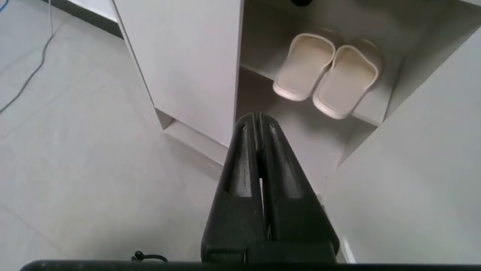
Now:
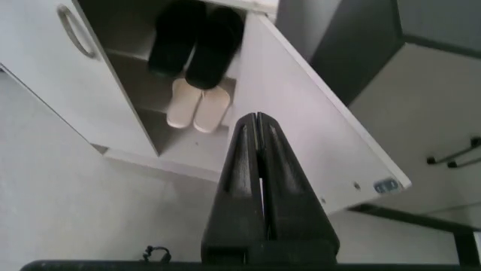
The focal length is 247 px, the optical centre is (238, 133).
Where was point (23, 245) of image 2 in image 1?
[48, 207]
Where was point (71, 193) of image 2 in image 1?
[117, 164]
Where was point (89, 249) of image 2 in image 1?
[114, 239]
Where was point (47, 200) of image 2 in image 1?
[90, 165]
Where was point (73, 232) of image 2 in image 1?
[103, 212]
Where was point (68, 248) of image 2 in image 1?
[92, 229]
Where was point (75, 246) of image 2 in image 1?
[100, 230]
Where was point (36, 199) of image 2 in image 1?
[79, 159]
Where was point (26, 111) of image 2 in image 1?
[103, 67]
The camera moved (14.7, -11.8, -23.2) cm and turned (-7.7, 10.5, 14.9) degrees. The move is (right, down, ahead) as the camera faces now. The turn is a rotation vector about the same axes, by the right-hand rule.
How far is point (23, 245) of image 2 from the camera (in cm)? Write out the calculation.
Match in image 1: (48, 207)
Lens distortion: small
With the camera's turn undone = (48, 207) rotated by (7.7, -10.5, -14.9) degrees = (2, 239)
Parallax in x = 2 - 23 = -21 px
Pixels from centre = 2 - 238 = -236 px
Depth = (focal length * move right - pixels from centre * move ahead) / parallax = (247 * 14.7 - (-236) * (-23.2)) / (-21) = (3630.9 - 5475.2) / (-21) = -1844.3 / (-21) = 87.8 cm
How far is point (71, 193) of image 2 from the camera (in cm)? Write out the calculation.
Match in image 1: (117, 164)
Lens distortion: small
With the camera's turn undone = (117, 164) rotated by (7.7, -10.5, -14.9) degrees = (67, 172)
Parallax in y = 172 - 193 = -21 px
Pixels from centre = 172 - 133 = 39 px
Depth = (focal length * move down - pixels from centre * move ahead) / parallax = (247 * (-11.8) - 39 * (-23.2)) / (-21) = (-2914.6 - (-904.8)) / (-21) = -2009.8 / (-21) = 95.7 cm
